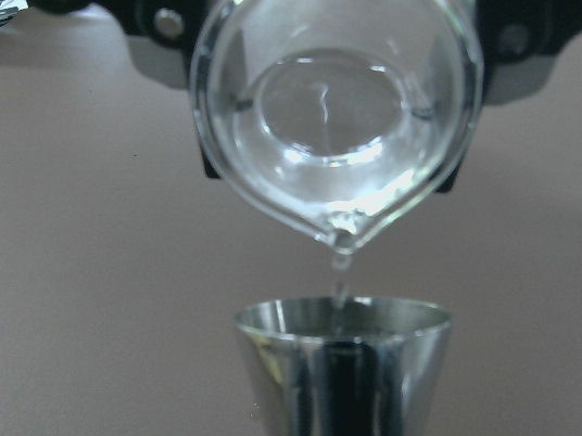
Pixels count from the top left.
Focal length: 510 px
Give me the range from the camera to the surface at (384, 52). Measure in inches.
About 4.5 in.
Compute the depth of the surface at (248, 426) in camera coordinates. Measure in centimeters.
About 28.7 cm.
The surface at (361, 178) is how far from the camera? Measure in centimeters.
About 13.1 cm.
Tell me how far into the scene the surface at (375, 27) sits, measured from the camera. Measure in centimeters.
About 10.9 cm.
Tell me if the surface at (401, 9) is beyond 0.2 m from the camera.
Nope.
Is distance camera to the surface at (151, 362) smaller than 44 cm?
Yep.
